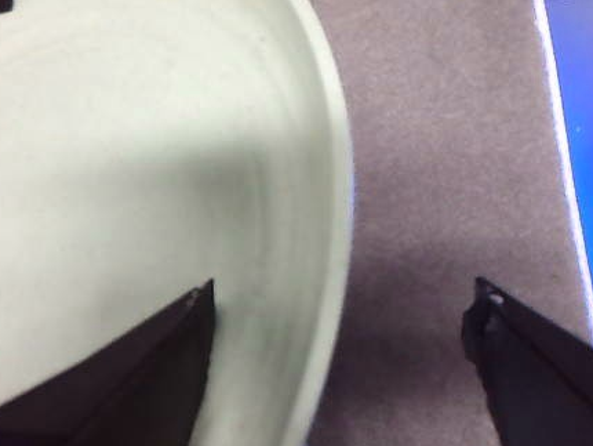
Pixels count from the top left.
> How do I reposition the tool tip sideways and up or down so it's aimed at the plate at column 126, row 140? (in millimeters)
60 mm left and 20 mm up
